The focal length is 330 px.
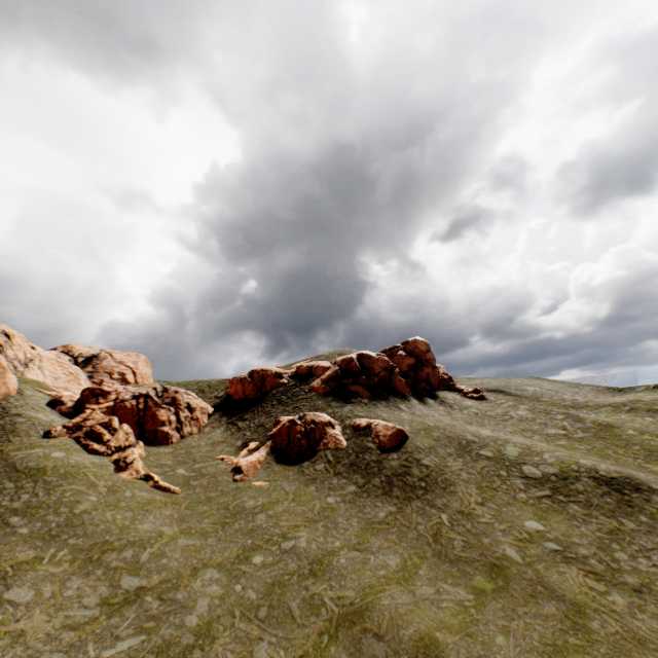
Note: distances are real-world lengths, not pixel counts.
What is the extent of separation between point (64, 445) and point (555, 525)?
3300cm

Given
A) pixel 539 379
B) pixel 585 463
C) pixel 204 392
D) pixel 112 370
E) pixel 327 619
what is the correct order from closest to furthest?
pixel 327 619, pixel 585 463, pixel 204 392, pixel 112 370, pixel 539 379

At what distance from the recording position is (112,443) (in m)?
25.5

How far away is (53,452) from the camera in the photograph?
22.1 m

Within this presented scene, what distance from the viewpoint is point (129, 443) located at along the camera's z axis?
26422 millimetres

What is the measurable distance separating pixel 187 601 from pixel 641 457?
3675 cm

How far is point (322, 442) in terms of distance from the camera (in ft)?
94.7

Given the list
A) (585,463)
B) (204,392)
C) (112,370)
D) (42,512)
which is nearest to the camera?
(42,512)

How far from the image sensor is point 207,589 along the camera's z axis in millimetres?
15281

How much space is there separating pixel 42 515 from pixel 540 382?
8254cm

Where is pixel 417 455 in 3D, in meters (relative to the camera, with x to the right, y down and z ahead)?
(6.93, 9.89, 25.62)

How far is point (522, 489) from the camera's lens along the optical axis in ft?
75.6

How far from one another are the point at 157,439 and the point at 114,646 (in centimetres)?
2083

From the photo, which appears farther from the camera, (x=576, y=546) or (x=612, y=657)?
(x=576, y=546)

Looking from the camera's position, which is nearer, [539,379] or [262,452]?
[262,452]

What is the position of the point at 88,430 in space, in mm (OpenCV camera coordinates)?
(-18721, 7897, 25656)

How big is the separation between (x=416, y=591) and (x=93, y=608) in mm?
13996

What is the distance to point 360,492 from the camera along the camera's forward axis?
23.2 meters

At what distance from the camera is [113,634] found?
42.1 ft

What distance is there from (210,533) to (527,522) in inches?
752

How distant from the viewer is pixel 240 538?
62.0 feet

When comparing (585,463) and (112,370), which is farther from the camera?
(112,370)

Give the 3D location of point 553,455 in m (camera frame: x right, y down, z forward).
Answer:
(18.23, 10.31, 26.70)
